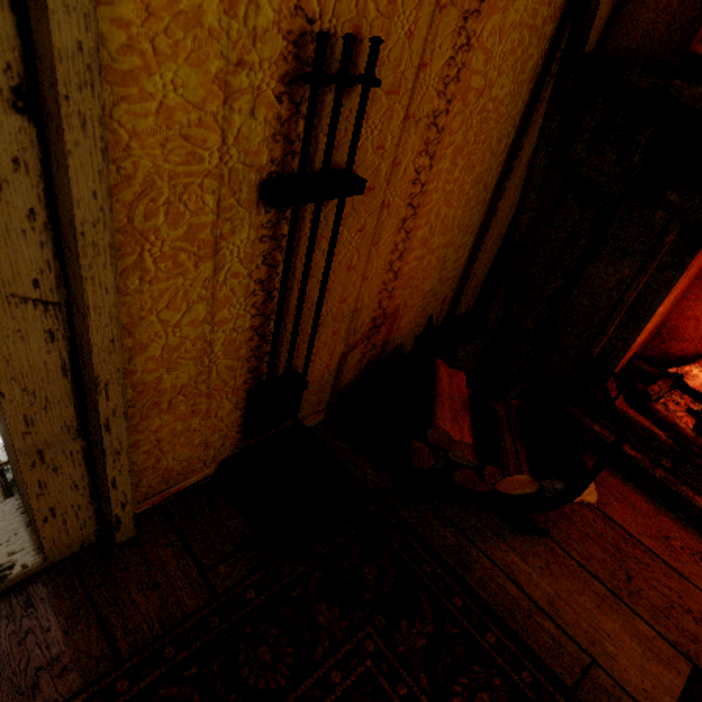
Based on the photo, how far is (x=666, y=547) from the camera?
5.67 ft

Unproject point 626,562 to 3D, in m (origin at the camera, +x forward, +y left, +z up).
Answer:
(1.65, -0.85, -0.65)

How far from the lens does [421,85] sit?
114cm

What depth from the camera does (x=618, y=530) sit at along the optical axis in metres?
1.74

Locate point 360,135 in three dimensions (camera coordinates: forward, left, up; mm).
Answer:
(1105, -18, 487)

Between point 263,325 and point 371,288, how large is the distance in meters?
0.40

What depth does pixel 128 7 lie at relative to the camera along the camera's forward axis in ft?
2.15

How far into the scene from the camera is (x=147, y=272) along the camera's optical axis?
93 centimetres

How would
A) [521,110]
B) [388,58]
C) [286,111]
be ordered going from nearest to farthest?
[286,111], [388,58], [521,110]

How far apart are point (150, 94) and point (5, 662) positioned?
120 centimetres

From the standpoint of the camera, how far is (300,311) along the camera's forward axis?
1236 millimetres

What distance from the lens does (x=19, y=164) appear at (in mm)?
668

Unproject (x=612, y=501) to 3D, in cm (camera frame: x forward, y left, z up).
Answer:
(183, -91, -52)

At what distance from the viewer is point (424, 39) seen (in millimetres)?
1069

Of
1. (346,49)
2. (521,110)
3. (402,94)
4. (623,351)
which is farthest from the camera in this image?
(623,351)

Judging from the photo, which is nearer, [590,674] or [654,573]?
[590,674]

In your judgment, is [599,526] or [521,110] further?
[599,526]

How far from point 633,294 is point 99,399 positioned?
1.66m

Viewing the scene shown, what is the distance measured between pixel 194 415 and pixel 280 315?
363 mm

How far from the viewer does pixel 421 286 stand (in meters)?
1.73

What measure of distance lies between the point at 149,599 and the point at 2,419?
0.58m

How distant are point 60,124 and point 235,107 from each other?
1.02 feet

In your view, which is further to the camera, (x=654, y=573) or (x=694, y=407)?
(x=694, y=407)
